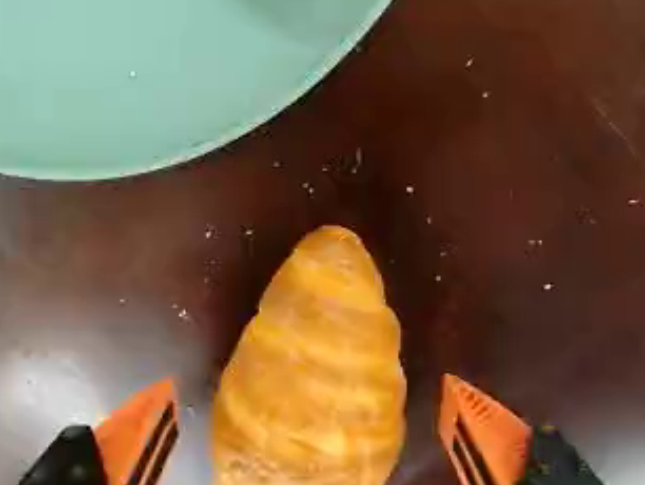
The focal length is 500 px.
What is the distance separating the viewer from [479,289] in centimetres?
18.3

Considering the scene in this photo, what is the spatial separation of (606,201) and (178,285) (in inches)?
6.03

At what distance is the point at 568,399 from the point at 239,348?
0.127 metres

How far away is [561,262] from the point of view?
179 mm

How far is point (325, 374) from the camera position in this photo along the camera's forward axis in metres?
0.155

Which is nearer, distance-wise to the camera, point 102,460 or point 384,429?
point 102,460

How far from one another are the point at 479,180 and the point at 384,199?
1.25 inches

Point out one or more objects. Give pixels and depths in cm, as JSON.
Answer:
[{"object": "green plate", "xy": [36, 17], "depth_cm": 16.3}, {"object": "croissant", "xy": [310, 397], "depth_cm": 15.3}]

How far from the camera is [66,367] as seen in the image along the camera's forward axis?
204 mm

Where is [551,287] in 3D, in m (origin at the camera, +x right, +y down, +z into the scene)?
(0.081, 0.016, 0.181)

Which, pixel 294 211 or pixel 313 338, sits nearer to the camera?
pixel 313 338

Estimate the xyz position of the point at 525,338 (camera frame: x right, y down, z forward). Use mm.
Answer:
(76, 36, 186)

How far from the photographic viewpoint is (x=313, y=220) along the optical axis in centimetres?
18.2

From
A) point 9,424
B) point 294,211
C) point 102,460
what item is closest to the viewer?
point 102,460

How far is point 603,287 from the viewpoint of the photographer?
0.589 feet

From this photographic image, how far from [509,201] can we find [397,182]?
3.8cm

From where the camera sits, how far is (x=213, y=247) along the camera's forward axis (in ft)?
0.611

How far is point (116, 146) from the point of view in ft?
0.540
